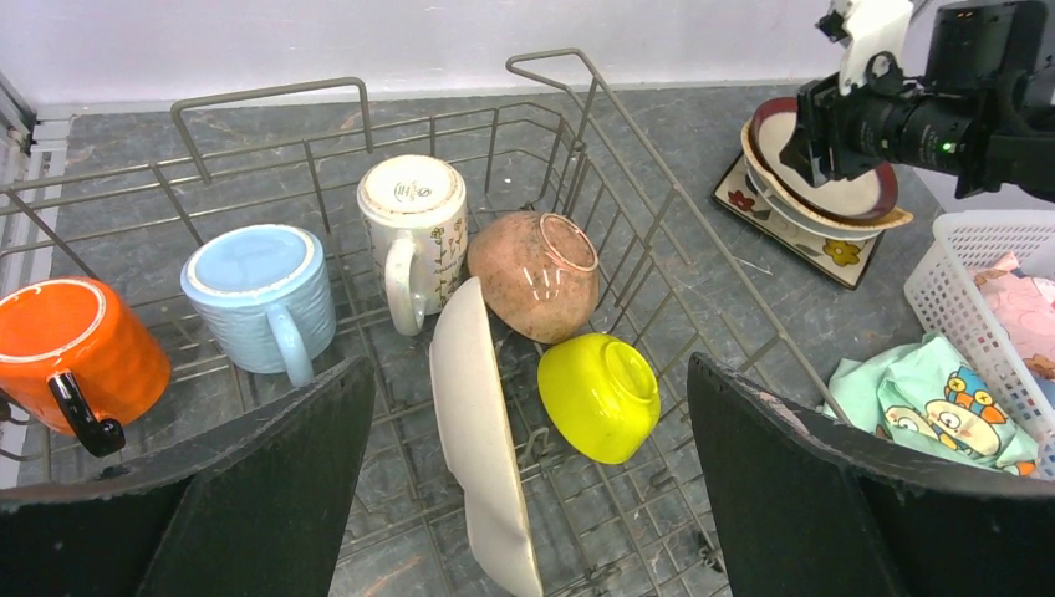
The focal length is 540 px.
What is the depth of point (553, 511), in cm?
47.6
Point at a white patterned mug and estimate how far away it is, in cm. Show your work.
Location: (412, 187)
Opposite edges: (373, 254), (467, 229)
Size in the image = sqrt((467 - 373)**2 + (254 - 229)**2) = 97 px
Physical size ~ 7.8 cm
Distance = focal length * physical size / size in the image = 540 * 7.8 / 97 = 43.4 cm
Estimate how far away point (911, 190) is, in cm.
79.1
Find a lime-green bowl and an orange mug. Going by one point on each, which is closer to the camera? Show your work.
Lime-green bowl: at (599, 388), depth ~ 40.9 cm
Orange mug: at (86, 367), depth ~ 35.1 cm
Comparison: 35.1 < 40.9
Closer to the camera: orange mug
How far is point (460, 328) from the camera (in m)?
0.292
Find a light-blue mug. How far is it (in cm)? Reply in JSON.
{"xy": [254, 280], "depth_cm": 39.3}
